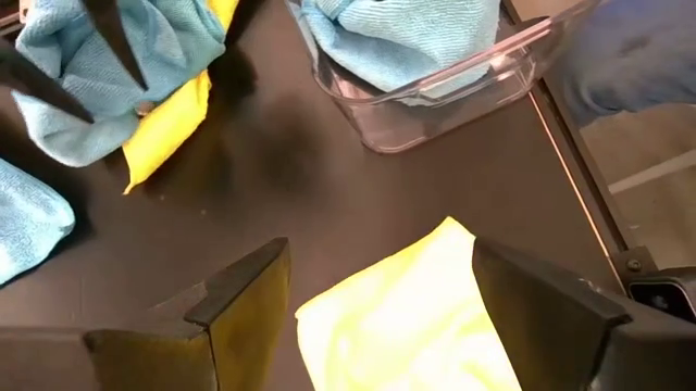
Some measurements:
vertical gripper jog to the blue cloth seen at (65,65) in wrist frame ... Up 6 centimetres
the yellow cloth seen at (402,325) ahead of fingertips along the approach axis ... 9 centimetres
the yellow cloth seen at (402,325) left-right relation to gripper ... Right
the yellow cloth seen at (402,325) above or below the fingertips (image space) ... Below
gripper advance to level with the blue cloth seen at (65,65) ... 16 centimetres
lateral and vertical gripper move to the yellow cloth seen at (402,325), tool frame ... Right 2 centimetres / down 10 centimetres
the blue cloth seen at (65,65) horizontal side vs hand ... Left
